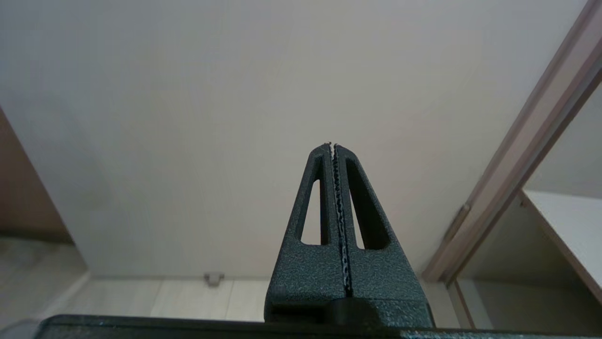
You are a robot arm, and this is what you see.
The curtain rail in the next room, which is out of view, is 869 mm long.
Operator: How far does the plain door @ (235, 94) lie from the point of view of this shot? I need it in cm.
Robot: 49.1 cm.
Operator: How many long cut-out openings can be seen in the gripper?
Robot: There are two long openings, one on each side of the middle.
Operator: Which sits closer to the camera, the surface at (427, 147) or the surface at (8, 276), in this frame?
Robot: The surface at (427, 147).
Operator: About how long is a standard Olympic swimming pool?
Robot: 50 metres
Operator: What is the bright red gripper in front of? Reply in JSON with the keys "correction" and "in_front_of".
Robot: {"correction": "The gripper is black, not bright red.", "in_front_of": "a large flat pale panel"}
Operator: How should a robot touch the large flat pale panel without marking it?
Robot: Press it slowly and lightly, and avoid dragging the gripper's hard tips across its surface.
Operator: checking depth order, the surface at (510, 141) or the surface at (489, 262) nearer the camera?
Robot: The surface at (510, 141).
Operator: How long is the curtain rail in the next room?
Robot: The curtain rail is 869 mm long.
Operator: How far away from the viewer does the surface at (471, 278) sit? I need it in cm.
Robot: 79.9 cm.
